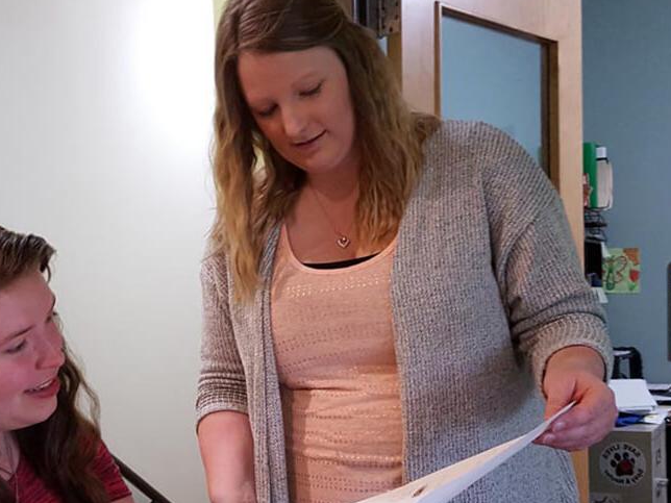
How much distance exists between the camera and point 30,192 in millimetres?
3348

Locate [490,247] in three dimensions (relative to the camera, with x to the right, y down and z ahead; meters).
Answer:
(0.20, -0.01, 1.36)

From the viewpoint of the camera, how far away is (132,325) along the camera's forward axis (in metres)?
3.84

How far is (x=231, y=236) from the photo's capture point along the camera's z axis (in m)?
1.47

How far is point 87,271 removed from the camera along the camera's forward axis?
3.60 m

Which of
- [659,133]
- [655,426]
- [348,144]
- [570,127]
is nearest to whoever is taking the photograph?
[348,144]

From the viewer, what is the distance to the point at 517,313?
1352mm

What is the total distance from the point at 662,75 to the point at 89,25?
10.0 feet

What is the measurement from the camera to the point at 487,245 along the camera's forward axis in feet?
4.40

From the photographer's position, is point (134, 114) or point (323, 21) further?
point (134, 114)

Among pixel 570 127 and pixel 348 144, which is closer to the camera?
pixel 348 144

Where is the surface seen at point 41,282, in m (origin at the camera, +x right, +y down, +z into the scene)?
(-0.35, 0.04, 1.24)

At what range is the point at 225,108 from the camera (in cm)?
146

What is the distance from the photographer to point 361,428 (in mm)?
1353

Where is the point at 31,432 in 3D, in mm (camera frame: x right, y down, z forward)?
(-378, 226, 1285)

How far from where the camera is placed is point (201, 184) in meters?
4.35

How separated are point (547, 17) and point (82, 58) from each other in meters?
1.61

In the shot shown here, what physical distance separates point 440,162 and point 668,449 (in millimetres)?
3837

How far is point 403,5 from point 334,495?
55.3 inches

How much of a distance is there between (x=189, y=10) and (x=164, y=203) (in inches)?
32.2

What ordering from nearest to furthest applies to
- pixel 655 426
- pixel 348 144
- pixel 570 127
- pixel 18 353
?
pixel 18 353 → pixel 348 144 → pixel 570 127 → pixel 655 426

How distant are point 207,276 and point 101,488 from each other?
14.0 inches
